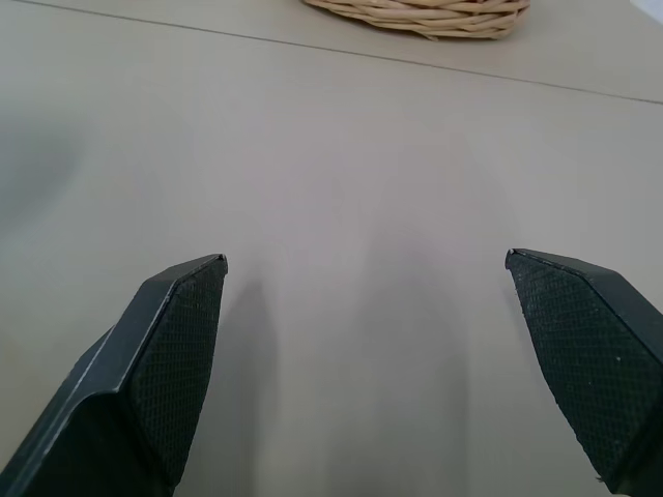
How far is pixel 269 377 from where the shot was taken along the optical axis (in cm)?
10.1

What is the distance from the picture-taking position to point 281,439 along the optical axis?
9.2cm

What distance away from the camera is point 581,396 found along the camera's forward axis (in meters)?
0.07

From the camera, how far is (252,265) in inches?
4.83

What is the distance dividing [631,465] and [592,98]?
250 millimetres

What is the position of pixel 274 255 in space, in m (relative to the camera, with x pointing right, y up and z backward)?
(-0.016, -0.002, -0.127)

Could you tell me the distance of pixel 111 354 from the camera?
60 mm

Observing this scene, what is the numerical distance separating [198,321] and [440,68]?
22.4cm

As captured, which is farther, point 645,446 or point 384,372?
point 384,372

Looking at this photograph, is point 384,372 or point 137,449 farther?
point 384,372

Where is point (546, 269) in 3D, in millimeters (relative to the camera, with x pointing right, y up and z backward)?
(46, -5, -85)

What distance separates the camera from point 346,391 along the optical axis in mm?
101

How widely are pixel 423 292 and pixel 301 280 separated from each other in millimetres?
37

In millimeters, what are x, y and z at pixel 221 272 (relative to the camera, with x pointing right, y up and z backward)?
(-24, -6, -93)

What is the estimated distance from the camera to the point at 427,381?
10.5 centimetres

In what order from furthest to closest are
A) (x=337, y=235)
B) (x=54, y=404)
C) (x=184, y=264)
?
(x=337, y=235) > (x=184, y=264) > (x=54, y=404)

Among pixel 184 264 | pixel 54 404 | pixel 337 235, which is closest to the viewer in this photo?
pixel 54 404

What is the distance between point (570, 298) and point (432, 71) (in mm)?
198

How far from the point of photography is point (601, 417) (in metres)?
0.07

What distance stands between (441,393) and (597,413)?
0.04m

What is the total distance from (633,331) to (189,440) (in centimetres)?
7.4

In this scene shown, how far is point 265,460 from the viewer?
8.9cm

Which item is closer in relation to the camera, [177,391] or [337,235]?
[177,391]
